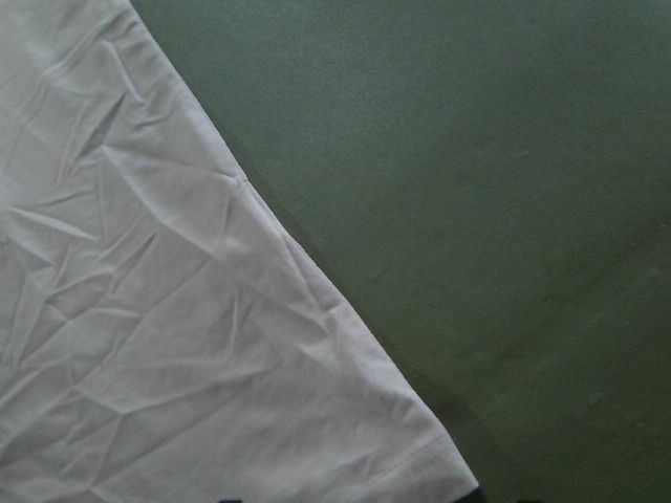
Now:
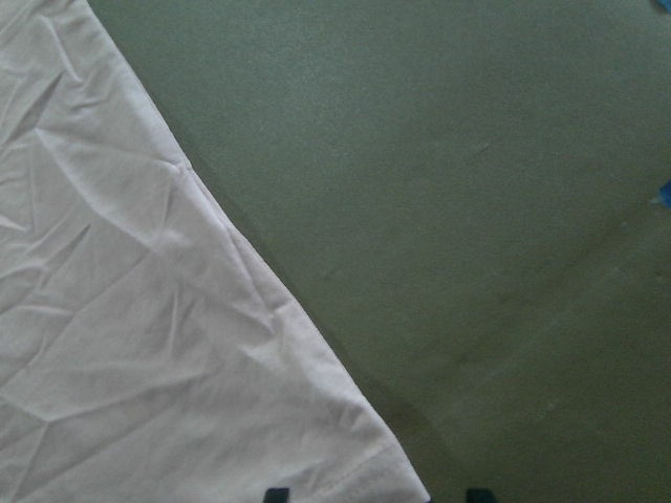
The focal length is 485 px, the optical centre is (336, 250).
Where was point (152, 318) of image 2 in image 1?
[215, 318]
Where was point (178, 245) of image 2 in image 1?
[237, 251]
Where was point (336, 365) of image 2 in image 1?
[386, 361]
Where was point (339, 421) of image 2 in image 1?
[391, 413]
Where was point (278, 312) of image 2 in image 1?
[331, 313]
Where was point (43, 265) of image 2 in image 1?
[113, 271]
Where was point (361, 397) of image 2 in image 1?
[411, 391]
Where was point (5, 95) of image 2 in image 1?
[74, 115]
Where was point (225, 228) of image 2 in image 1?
[281, 236]
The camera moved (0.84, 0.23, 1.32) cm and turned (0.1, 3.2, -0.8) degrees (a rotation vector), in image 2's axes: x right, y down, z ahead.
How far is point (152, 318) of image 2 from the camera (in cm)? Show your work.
In image 1: (215, 318)
Lens distortion: small
Without the rotation = (215, 318) rotated by (-0.1, -3.2, 0.8) degrees = (185, 318)
Shift in x = 185 − 152 = 33 px
Pixels from centre = 185 − 336 = -151 px
Depth = (focal length × move right − pixels from centre × move ahead) / shift = (485 × 0.84 − (-151) × 1.32) / 33 = (407.4 − (-199.32)) / 33 = 606.72 / 33 = 18.4 cm
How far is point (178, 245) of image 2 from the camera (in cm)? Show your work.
In image 1: (237, 251)
Lens distortion: small
Without the rotation = (237, 251) rotated by (-0.1, -3.2, 0.8) degrees = (208, 250)
Shift in x = 208 − 178 = 30 px
Pixels from centre = 208 − 336 = -128 px
Depth = (focal length × move right − pixels from centre × move ahead) / shift = (485 × 0.84 − (-128) × 1.32) / 30 = (407.4 − (-168.96)) / 30 = 576.36 / 30 = 19.2 cm
